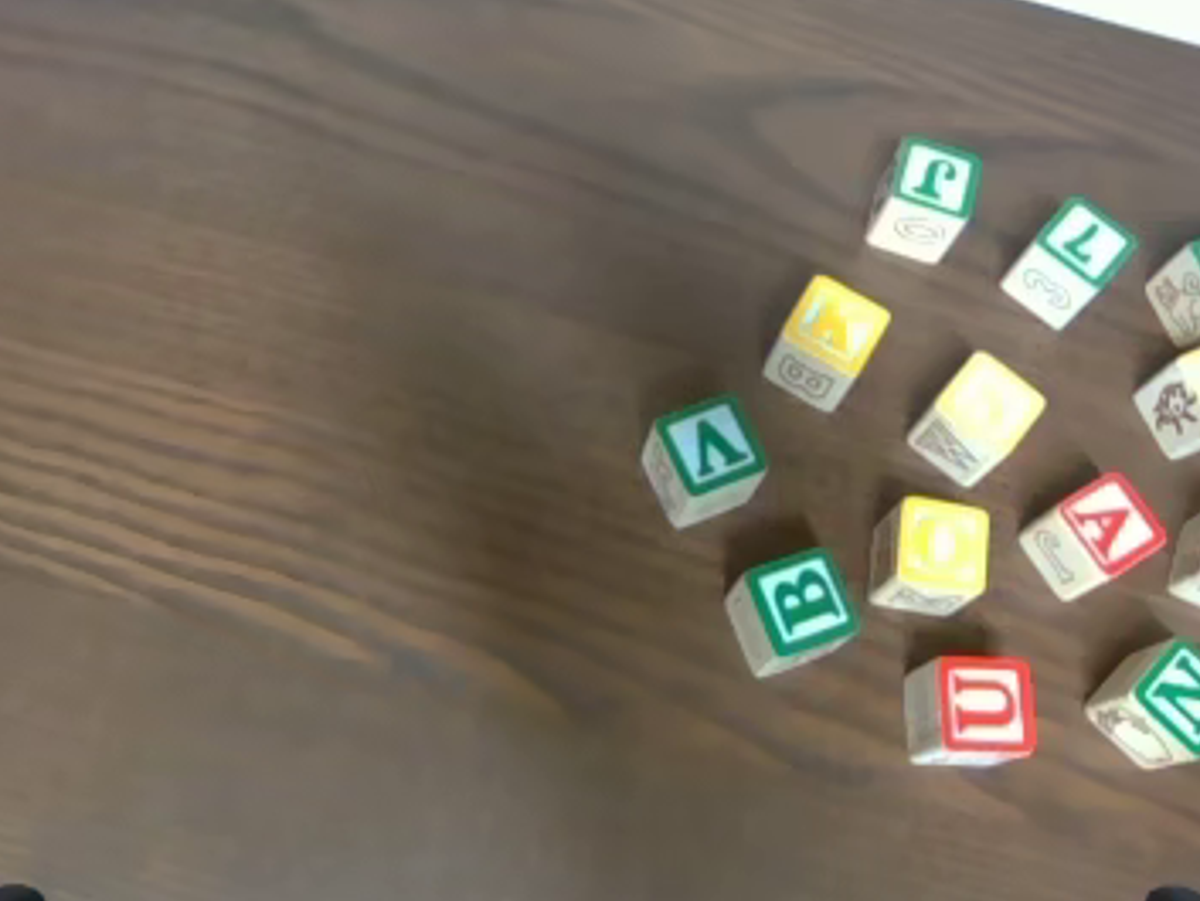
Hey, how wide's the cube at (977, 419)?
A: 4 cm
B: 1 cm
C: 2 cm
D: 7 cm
A: 4 cm
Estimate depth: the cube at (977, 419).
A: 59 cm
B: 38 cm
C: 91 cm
B: 38 cm
